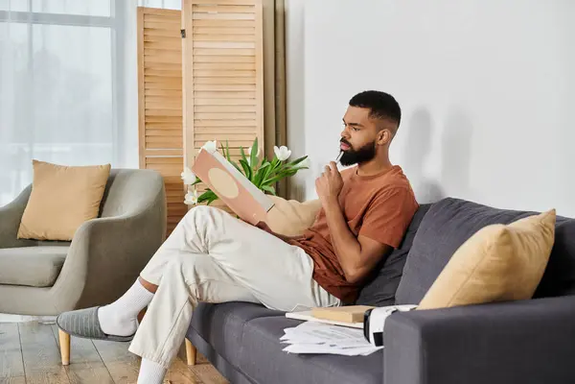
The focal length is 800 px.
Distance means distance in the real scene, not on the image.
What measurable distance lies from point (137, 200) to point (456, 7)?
83.9 inches

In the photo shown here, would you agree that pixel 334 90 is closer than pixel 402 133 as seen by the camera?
No

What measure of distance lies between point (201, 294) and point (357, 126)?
2.65ft

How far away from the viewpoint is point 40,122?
5.24 metres

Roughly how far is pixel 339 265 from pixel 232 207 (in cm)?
49

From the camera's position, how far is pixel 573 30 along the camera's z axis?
2191mm

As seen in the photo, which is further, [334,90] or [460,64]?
[334,90]

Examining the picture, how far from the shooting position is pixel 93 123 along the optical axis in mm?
5328

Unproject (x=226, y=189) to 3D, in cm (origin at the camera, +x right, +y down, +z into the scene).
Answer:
(-22, -1, 292)

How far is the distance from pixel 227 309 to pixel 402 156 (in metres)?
1.06

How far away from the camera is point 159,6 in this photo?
212 inches

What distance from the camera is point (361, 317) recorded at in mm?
2049

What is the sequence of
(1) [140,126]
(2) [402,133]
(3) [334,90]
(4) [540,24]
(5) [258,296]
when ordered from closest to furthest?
(4) [540,24], (5) [258,296], (2) [402,133], (3) [334,90], (1) [140,126]

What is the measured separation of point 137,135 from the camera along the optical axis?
17.7 feet

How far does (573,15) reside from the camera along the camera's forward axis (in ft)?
7.19

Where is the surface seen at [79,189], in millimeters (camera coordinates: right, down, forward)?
(-1154, -13, 4449)

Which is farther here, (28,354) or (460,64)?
(28,354)

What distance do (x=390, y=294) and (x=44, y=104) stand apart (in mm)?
3383

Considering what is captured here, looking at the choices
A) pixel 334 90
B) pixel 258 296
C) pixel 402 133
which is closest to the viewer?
pixel 258 296

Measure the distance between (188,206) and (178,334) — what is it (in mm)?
2307

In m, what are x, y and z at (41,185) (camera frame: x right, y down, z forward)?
(-1.38, -0.04, 4.52)

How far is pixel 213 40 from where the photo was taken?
471cm

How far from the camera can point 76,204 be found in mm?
4414
